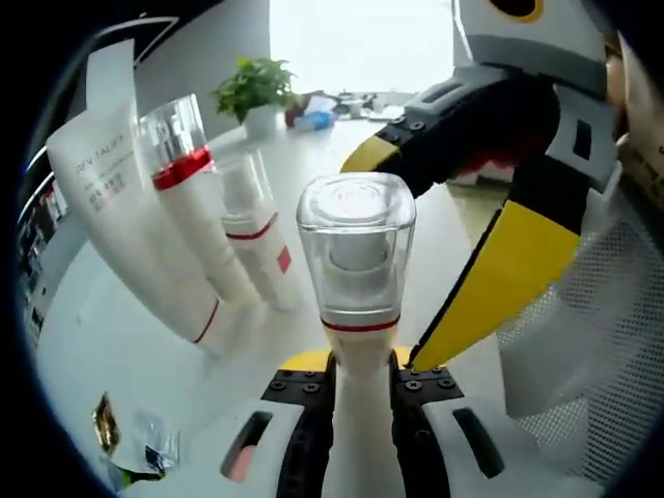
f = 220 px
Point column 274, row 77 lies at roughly 583 millimetres from the camera.
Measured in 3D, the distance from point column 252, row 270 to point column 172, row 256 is 52 millimetres.
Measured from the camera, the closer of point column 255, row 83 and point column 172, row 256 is point column 172, row 256.
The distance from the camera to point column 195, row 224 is 106 millimetres.
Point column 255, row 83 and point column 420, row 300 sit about 863 millimetres from each other.
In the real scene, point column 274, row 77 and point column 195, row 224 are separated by 830 millimetres, point to point.
